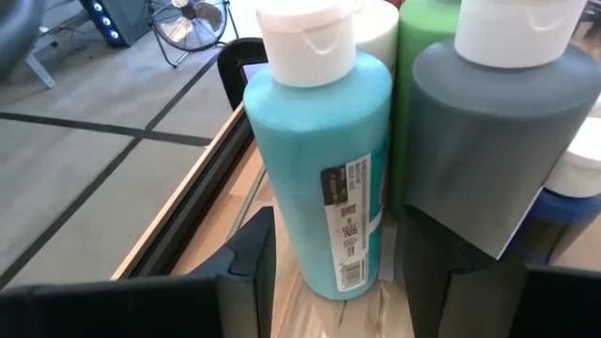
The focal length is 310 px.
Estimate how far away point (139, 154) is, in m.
1.651
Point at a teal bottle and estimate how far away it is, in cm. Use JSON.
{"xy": [317, 118], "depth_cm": 8.0}
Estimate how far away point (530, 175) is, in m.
0.084
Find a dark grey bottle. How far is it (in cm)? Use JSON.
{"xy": [498, 116], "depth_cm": 7.2}
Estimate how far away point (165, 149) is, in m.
1.638
